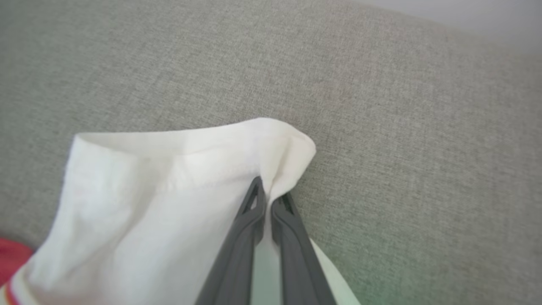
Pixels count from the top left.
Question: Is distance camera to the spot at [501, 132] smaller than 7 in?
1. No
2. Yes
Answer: 2.

